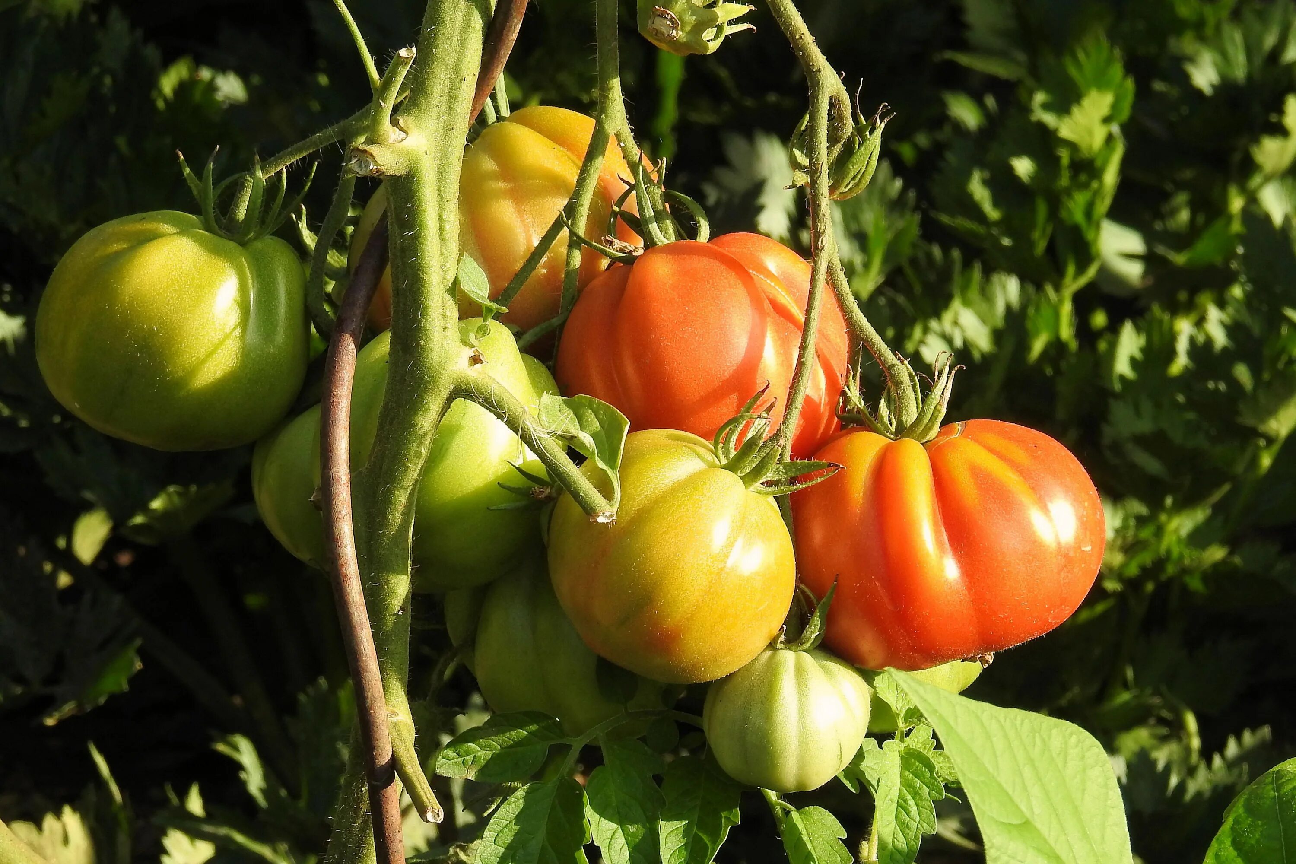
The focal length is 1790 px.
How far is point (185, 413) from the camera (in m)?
0.51
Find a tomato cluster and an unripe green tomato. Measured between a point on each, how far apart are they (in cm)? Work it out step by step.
Tomato cluster: pixel (682, 465), depth ≈ 47.1 cm
Unripe green tomato: pixel (447, 469), depth ≈ 48.7 cm
Gap in the image plane ≈ 6.3 cm
Depth gap = 48.7 − 47.1 = 1.6 cm
Total distance = √(gap in the image plane² + depth gap²) = √(6.3² + 1.6²) = 6.5 cm
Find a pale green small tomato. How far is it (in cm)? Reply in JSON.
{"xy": [541, 657], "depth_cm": 50.4}
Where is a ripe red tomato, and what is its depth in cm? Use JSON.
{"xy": [948, 541], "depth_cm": 50.5}
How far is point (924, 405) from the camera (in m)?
0.53
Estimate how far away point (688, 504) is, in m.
0.46
